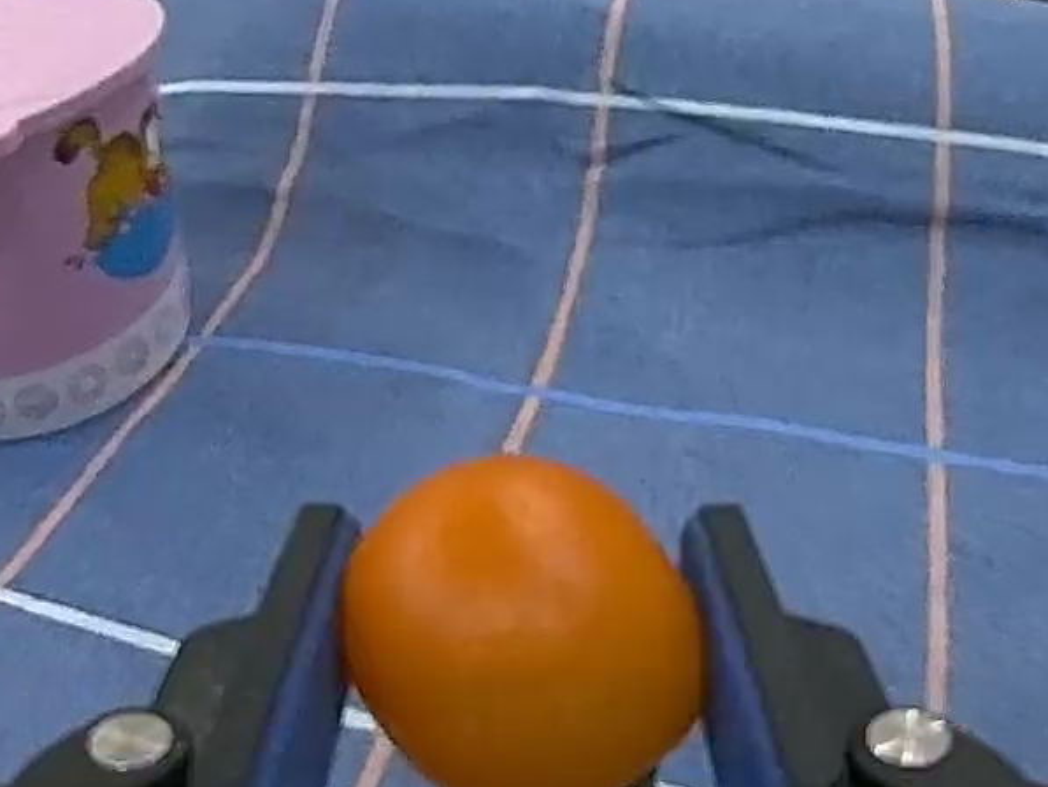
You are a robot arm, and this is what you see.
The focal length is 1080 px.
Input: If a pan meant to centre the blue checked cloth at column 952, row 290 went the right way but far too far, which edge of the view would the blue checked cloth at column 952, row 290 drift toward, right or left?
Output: Left.
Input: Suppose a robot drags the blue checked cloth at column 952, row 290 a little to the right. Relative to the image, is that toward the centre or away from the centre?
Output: Away from the centre.
